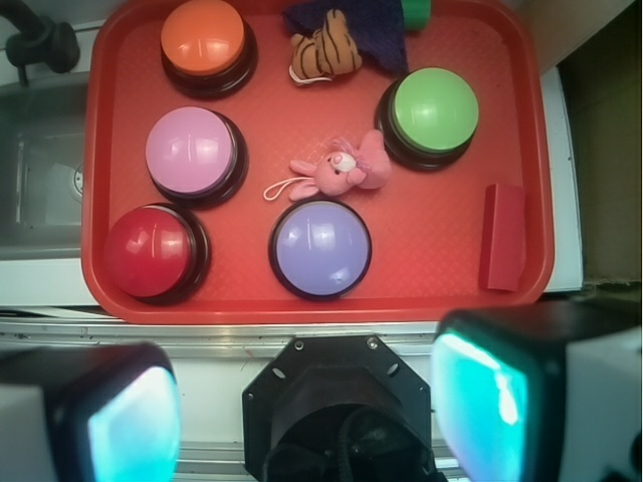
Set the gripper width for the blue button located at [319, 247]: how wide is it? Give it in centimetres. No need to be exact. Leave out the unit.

8

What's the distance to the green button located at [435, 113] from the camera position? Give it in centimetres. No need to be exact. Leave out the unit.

26

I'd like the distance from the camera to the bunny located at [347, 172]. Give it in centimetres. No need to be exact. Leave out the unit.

26

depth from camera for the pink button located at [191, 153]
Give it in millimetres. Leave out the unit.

263

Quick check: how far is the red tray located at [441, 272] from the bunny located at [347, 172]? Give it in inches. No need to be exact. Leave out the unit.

5

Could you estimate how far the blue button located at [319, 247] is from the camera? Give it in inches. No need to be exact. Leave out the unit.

10

